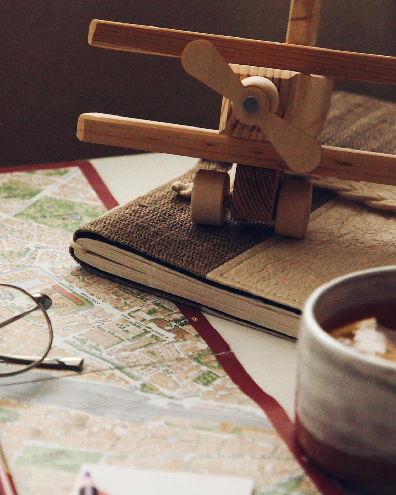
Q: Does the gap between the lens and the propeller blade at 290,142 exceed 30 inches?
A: Nope.
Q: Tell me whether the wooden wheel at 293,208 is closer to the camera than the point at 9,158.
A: Yep.
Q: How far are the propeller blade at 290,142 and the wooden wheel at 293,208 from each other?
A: 1.9 inches.
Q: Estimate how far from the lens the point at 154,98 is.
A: 27.5 inches.
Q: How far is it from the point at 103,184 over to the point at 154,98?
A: 5.4 inches.
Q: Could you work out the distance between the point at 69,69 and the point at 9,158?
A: 3.0 inches.
